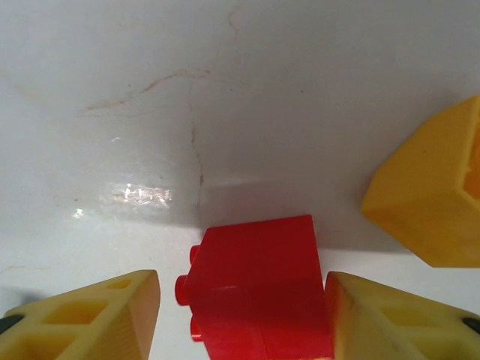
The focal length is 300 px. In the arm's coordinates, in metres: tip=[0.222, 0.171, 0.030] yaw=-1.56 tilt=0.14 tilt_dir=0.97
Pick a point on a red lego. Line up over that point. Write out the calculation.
Red lego: pixel (258, 289)
Spot straight below the gripper: (242, 285)
Offset right in the picture ≈ 0.006 m
Offset up in the picture ≈ 0.010 m
Picture right, in the arm's axes = (cos(yaw), sin(yaw)) = (cos(-1.56), sin(-1.56)) = (0.011, -1.000)
Picture up, in the arm's axes = (-sin(yaw), cos(yaw)) = (1.000, 0.011)
Move = offset right · picture right + offset up · picture up = 0.006 · (0.011, -1.000) + 0.010 · (1.000, 0.011) = (0.010, -0.006) m
Target = tip + move = (0.222, 0.171) + (0.010, -0.006) = (0.232, 0.165) m
Length of the move = √(0.010² + (-0.006)²) = 0.012 m
Lined up to begin with (within 0.02 m)? 0.012 < 0.02, so yes
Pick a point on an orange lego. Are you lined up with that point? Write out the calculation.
Orange lego: pixel (435, 195)
Spot straight below the gripper: (242, 285)
Offset right in the picture ≈ 0.045 m
Offset up in the picture ≈ 0.039 m
Picture right, in the arm's axes = (cos(yaw), sin(yaw)) = (cos(-1.56), sin(-1.56)) = (0.011, -1.000)
Picture up, in the arm's axes = (-sin(yaw), cos(yaw)) = (1.000, 0.011)
Move = offset right · picture right + offset up · picture up = 0.045 · (0.011, -1.000) + 0.039 · (1.000, 0.011) = (0.039, -0.045) m
Target = tip + move = (0.222, 0.171) + (0.039, -0.045) = (0.261, 0.126) m
Length of the move = √(0.039² + (-0.045)²) = 0.060 m
Lined up (within 0.02 m)? 0.060 ≥ 0.02, so no
